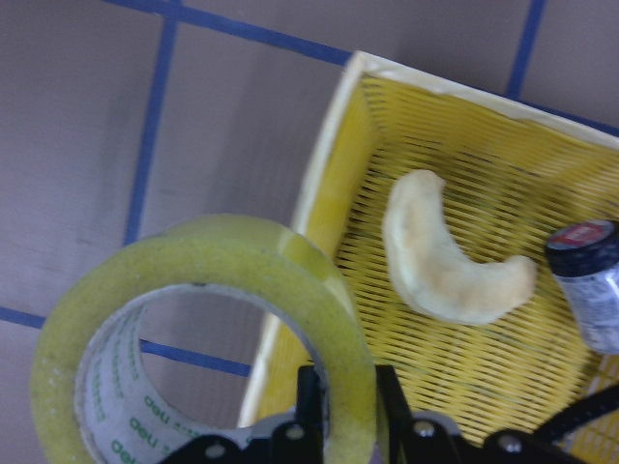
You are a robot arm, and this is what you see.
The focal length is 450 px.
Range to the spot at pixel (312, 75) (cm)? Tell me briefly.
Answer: Maybe 30.4 cm.
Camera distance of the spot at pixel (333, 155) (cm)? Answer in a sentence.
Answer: Its depth is about 25.7 cm.
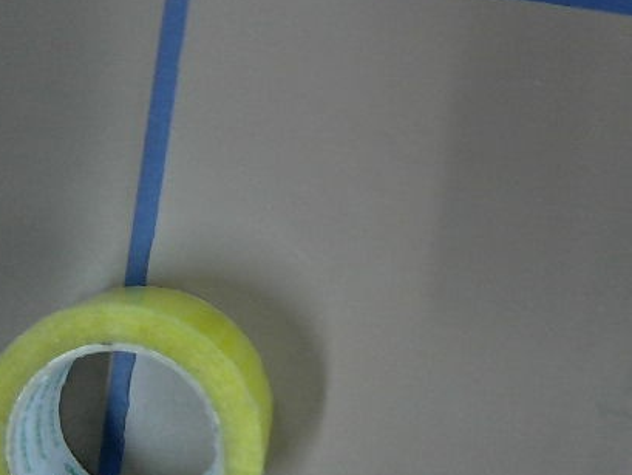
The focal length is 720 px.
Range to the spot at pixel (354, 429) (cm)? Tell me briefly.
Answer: Maybe 30.8 cm.
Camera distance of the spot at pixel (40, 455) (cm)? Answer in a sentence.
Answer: Its depth is about 28.7 cm.
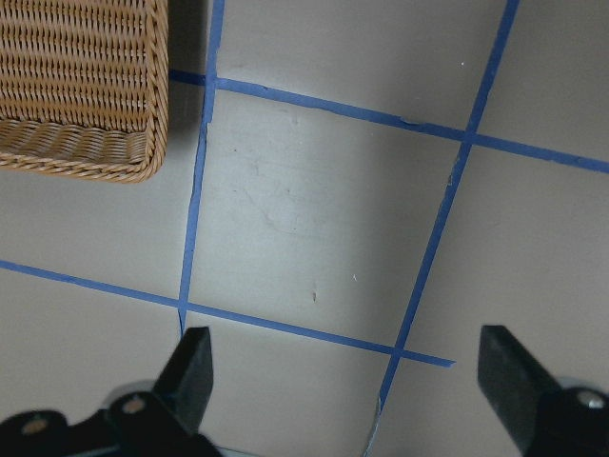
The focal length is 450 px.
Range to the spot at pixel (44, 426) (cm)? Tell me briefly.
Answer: Maybe 9.2 cm.
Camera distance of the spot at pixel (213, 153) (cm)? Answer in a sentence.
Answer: Its depth is about 42.7 cm.
